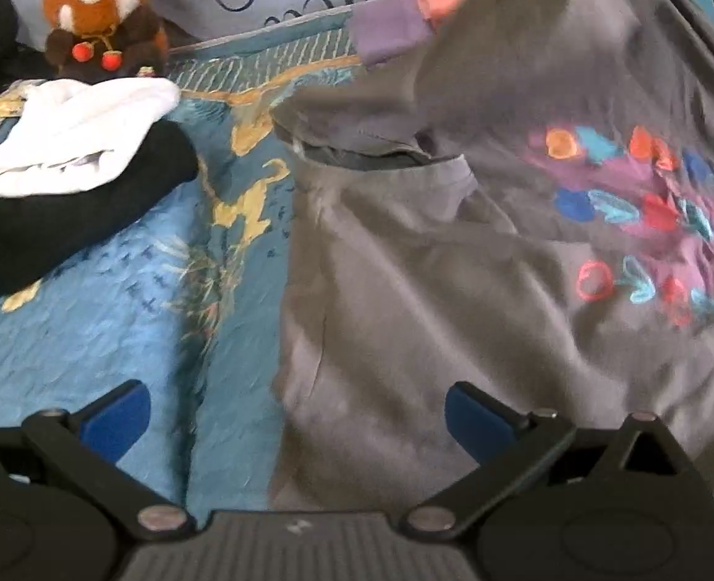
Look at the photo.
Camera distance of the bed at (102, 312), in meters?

0.309m

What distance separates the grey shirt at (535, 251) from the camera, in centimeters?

27.2cm

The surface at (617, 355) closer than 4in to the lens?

No

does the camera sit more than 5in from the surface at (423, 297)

Yes

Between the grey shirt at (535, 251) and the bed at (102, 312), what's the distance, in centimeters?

30.5cm

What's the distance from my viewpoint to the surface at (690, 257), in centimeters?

25.4cm

